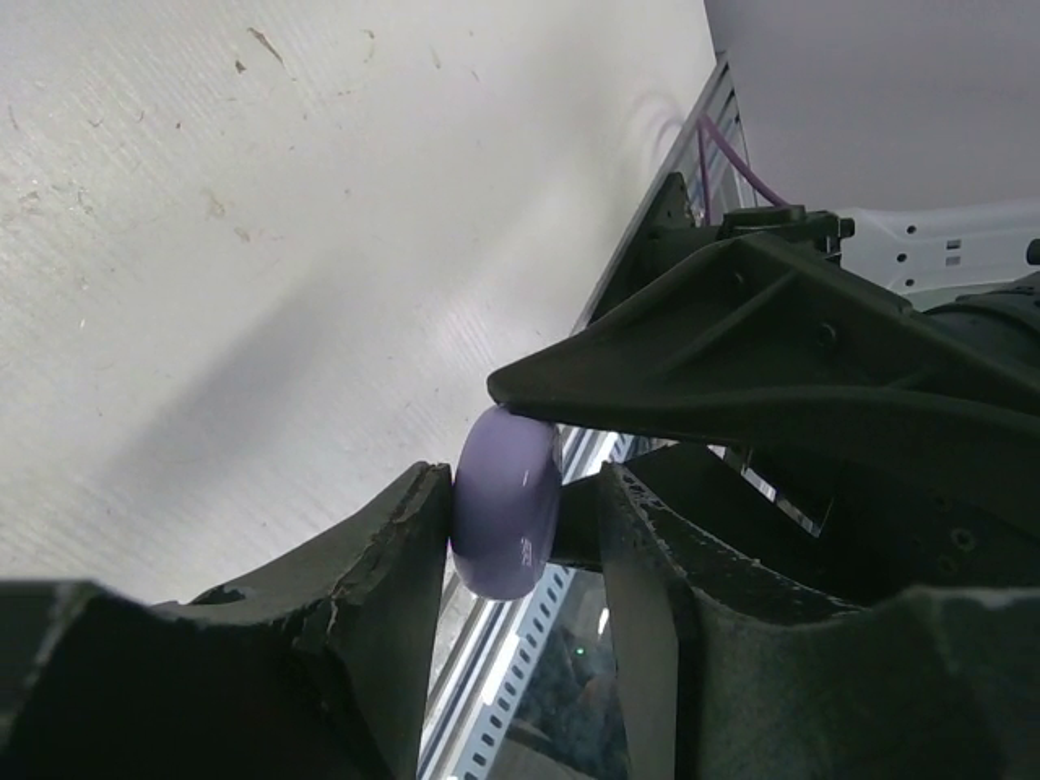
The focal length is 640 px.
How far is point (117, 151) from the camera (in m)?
0.199
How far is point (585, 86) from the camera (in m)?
0.432
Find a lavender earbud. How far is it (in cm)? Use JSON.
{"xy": [507, 475], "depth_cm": 13.8}
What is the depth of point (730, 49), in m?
0.668
